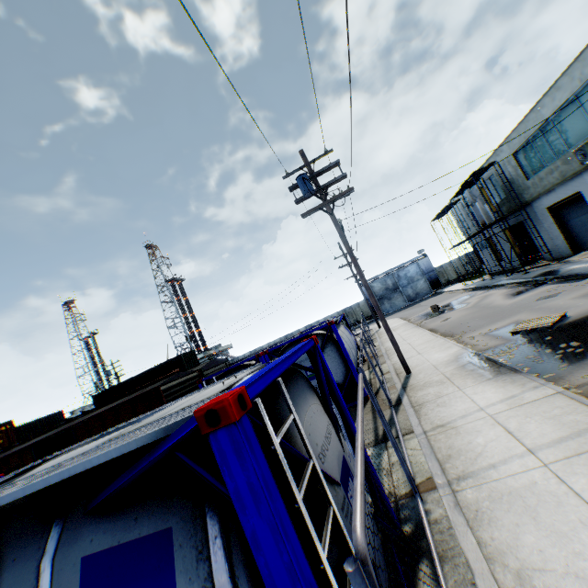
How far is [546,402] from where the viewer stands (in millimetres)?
5629

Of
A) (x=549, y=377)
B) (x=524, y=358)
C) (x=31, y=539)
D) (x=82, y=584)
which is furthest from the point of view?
(x=524, y=358)

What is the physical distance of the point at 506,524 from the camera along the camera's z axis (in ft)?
11.8

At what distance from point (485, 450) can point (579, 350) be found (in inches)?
189

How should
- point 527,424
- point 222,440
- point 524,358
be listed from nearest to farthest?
point 222,440, point 527,424, point 524,358

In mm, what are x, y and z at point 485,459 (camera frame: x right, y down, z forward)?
(3159, 2734, 4848)

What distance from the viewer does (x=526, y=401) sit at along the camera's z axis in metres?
5.94

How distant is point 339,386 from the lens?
34.7ft

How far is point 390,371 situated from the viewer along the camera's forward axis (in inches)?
496

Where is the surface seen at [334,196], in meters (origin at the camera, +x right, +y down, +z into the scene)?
(1.64, -3.93, 11.82)

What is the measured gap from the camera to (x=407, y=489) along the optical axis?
4.98 m

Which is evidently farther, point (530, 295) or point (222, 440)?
point (530, 295)

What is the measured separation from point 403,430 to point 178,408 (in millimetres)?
6048

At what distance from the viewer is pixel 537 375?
7.17 meters

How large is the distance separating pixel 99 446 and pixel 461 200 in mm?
39146

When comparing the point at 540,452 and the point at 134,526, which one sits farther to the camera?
the point at 540,452

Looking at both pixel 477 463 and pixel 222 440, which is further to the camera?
pixel 477 463

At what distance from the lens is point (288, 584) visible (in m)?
1.45

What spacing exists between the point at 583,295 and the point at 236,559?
15714mm

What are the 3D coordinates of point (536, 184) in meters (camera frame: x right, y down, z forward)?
(17.74, -8.05, 21.55)

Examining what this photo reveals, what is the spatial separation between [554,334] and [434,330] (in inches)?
354

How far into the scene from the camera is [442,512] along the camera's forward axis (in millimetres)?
4199

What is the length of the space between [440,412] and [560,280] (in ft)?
48.1
